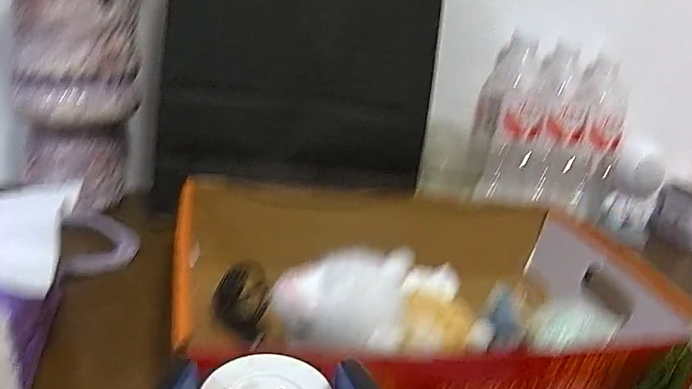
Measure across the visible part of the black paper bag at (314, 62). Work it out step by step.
Actual size ≈ 25.4 cm
Edges: (161, 44), (434, 77)
Size in pixels = √((434 - 161)² + (77 - 44)²) = 275 px
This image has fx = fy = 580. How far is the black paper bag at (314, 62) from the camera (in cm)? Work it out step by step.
Distance = focal length · actual size / size in pixels = 580 · 25.4 / 275 = 53.6 cm
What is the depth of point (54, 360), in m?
0.333
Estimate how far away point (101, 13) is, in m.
0.476
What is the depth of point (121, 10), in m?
0.491
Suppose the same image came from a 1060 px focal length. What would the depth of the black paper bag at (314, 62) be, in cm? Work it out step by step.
Distance = focal length · actual size / size in pixels = 1060 · 25.4 / 275 = 97.9 cm
